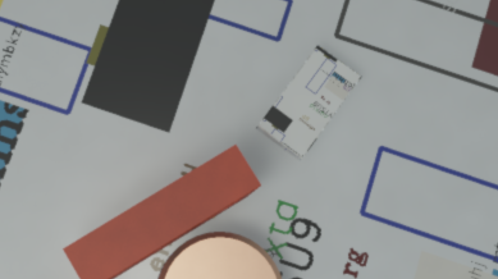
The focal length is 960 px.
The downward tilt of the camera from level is 79 degrees.
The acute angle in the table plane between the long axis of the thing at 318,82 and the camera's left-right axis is 54 degrees.
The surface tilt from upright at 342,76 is 90 degrees.
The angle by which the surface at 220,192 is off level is 0 degrees.
